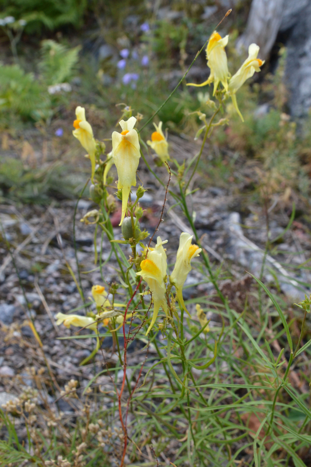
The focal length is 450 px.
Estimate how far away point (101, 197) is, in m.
0.170
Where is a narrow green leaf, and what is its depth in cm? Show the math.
Location: (277, 308)
Opposite edges: (249, 272), (292, 349)
Apparent size = √((292 − 249)² + (349 − 272)²) = 88 px
Real size ≈ 2.7 cm
Depth = focal length × real size ÷ apparent size = 450 × 2.7 ÷ 88 = 13.8 cm
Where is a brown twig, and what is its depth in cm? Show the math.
Location: (162, 207)
Opposite edges: (148, 246), (168, 165)
Apparent size = √((168 − 148)² + (246 − 165)²) = 83 px
Real size ≈ 2.5 cm
Depth = focal length × real size ÷ apparent size = 450 × 2.5 ÷ 83 = 13.6 cm
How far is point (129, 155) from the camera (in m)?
0.135
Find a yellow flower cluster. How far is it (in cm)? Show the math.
Location: (159, 272)
Opposite edges: (146, 335), (183, 232)
Apparent size = √((183 − 146)² + (335 − 232)²) = 109 px
Real size ≈ 3.4 cm
Depth = focal length × real size ÷ apparent size = 450 × 3.4 ÷ 109 = 14.0 cm
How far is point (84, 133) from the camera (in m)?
0.168
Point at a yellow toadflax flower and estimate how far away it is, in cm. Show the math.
Location: (126, 158)
Opposite edges: (120, 224), (128, 118)
Apparent size = √((128 − 120)² + (224 − 118)²) = 106 px
Real size ≈ 3.2 cm
Depth = focal length × real size ÷ apparent size = 450 × 3.2 ÷ 106 = 13.6 cm
